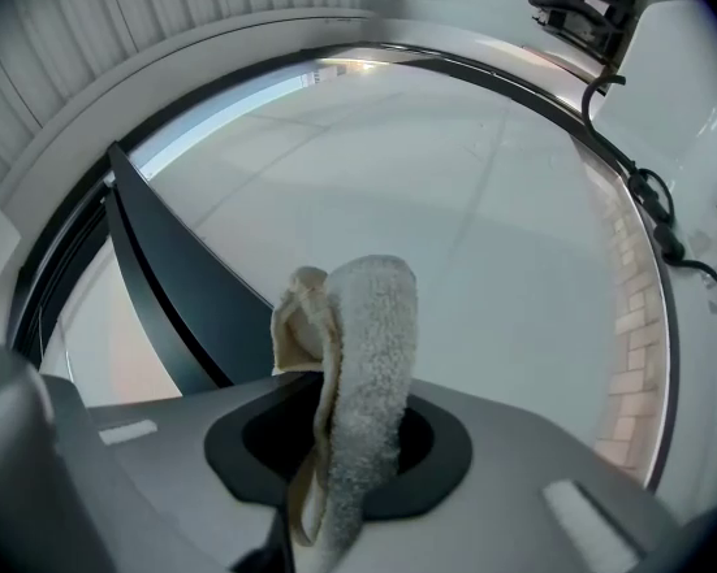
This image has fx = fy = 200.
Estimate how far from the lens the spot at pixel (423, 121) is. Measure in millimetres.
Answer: Estimated at 402 mm.
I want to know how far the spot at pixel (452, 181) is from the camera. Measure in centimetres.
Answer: 30.1 cm from the camera.
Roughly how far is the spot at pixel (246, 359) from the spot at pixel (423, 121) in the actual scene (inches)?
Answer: Around 23.7 in, point to point.
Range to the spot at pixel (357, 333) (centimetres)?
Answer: Estimated at 7.4 cm.
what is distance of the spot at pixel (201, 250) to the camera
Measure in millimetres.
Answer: Depth: 150 mm.
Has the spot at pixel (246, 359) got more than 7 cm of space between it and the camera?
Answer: Yes.
